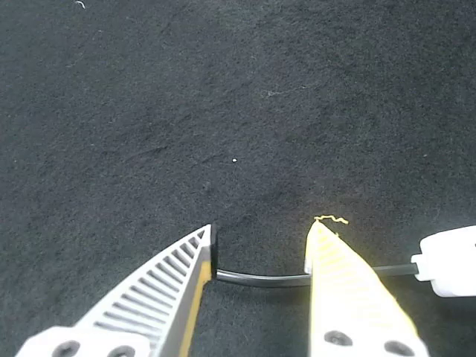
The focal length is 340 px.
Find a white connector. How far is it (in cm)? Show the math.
Location: (450, 260)
Edge pixels: (443, 231), (443, 297)
Size in pixels = 297 - 231 = 66 px
Actual size: about 2.9 cm
Depth = focal length * actual size / size in pixels = 340 * 2.9 / 66 = 14.9 cm
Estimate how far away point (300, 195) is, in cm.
18.5
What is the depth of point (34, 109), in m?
0.22
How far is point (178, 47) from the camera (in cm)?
22.9
